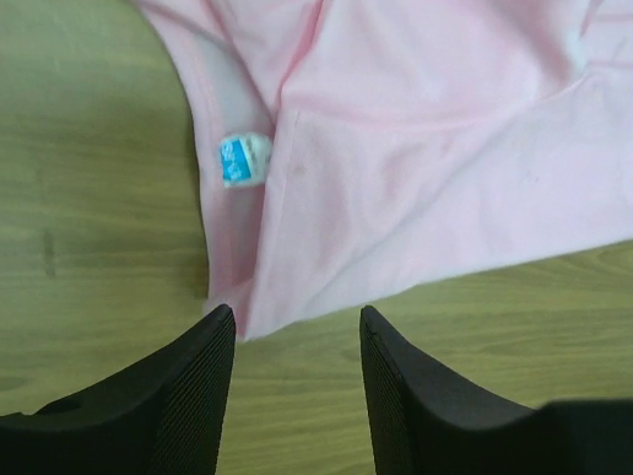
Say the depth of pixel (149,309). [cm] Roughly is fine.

From where the picture was taken, pixel (149,309) is about 25 centimeters away.

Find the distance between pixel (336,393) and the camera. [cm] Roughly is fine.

The camera sees pixel (336,393) at a depth of 31 centimeters.

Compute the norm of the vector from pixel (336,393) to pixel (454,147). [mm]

Going straight from pixel (336,393) to pixel (454,147) covers 168 millimeters.

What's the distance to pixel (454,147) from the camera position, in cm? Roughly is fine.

The z-distance from the camera to pixel (454,147) is 27 centimeters.

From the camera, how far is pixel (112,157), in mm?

From the lens, pixel (112,157) is about 222 millimeters away.

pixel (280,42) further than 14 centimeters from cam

Yes

